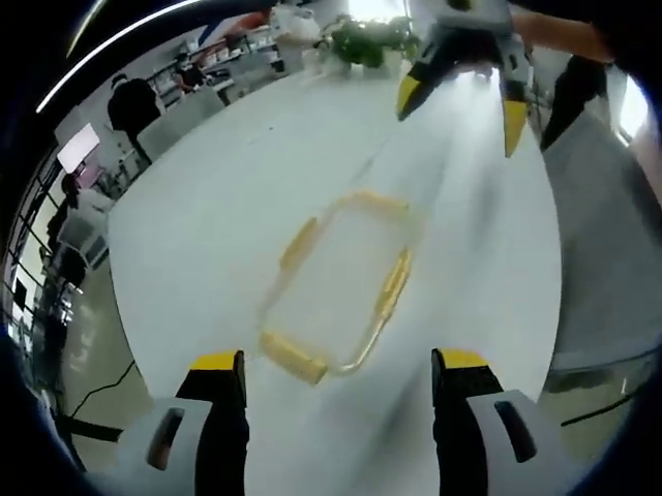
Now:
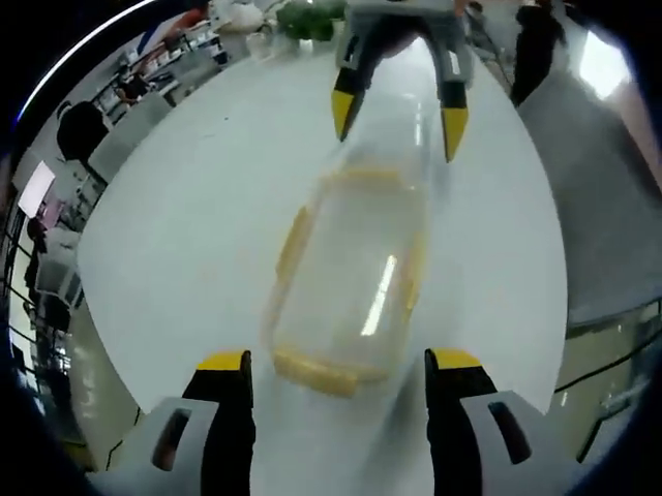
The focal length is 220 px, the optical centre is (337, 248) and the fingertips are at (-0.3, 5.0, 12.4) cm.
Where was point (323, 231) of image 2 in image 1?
[327, 242]
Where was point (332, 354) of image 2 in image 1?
[309, 342]
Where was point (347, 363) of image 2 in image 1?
[319, 351]
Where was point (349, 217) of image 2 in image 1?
[352, 234]
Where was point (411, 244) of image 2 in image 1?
[400, 264]
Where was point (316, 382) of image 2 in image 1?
[288, 362]
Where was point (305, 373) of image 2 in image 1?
[281, 351]
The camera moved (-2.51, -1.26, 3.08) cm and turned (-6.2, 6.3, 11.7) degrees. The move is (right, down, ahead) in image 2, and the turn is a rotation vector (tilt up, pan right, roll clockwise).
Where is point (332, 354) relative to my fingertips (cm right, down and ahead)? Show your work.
In image 1: (309, 342)
Lens distortion: small
Corrected for the turn = (309, 342) rotated by (6.2, -6.3, -11.7) degrees = (303, 322)
Disparity in y = 322 - 354 = -32 px
Pixels from centre = 322 - 248 = 74 px
Depth = (focal length * move down - pixels from centre * move ahead) / disparity = (220 * (-1.26) - 74 * 3.08) / (-32) = (-277.2 - 227.92) / (-32) = -505.12 / (-32) = 15.8 cm
Right of the camera ~ -0.4 cm
Down from the camera ~ 8.3 cm
Offset = (right, down, depth) - fingertips = (-0.4, 8.3, 15.8) - (-0.3, 5.0, 12.4) = (-0.1, 3.3, 3.4) cm
Between the fingers? no
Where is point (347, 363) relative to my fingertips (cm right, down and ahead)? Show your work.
In image 1: (319, 351)
Lens distortion: small
Corrected for the turn = (319, 351) rotated by (6.2, -6.3, -11.7) degrees = (314, 328)
Disparity in y = 328 - 363 = -35 px
Pixels from centre = 328 - 248 = 80 px
Depth = (focal length * move down - pixels from centre * move ahead) / disparity = (220 * (-1.26) - 80 * 3.08) / (-35) = (-277.2 - 246.4) / (-35) = -523.6 / (-35) = 15.0 cm
Right of the camera ~ 0.7 cm
Down from the camera ~ 8.7 cm
Offset = (right, down, depth) - fingertips = (0.7, 8.7, 15.0) - (-0.3, 5.0, 12.4) = (1.0, 3.7, 2.6) cm
Between the fingers? no
